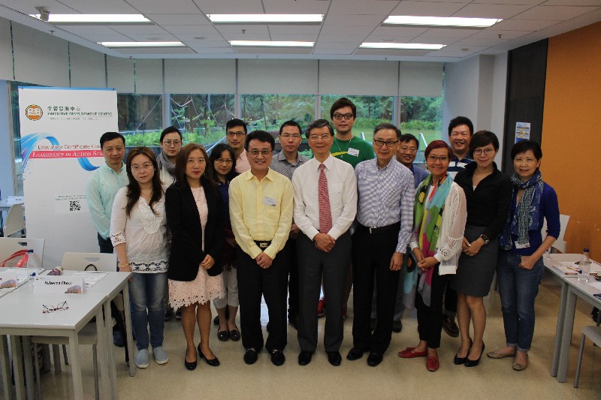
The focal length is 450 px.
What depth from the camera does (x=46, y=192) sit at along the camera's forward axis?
454cm

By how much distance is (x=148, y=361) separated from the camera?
10.9 feet

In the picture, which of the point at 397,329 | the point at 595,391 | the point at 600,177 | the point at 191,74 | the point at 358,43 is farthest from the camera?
the point at 191,74

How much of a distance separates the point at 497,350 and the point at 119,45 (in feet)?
22.6

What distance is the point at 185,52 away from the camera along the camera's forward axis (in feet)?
26.0

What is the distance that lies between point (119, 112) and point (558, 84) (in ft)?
25.9

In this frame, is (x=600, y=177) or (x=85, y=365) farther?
(x=600, y=177)

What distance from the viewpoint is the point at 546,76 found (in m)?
6.27

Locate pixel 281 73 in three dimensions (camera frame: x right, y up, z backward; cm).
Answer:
(-40, 263, -926)

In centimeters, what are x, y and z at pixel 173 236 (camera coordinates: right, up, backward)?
(-87, -25, -306)

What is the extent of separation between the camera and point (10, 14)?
5.20 meters

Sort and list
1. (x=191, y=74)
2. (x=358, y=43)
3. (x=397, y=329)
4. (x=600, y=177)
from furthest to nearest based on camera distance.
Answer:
(x=191, y=74), (x=358, y=43), (x=600, y=177), (x=397, y=329)

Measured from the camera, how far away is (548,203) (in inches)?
121

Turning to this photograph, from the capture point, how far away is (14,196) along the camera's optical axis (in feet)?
20.5

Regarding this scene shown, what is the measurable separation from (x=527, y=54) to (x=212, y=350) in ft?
20.5

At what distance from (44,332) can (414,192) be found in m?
2.43

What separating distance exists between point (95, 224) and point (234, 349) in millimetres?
1518

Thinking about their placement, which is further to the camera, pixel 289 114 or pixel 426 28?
pixel 289 114

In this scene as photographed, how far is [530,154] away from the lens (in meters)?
3.09

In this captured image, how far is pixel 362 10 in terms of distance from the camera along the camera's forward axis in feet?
15.8

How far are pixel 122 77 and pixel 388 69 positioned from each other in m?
5.42

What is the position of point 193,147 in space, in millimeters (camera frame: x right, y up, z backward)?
(-739, 363, -3088)
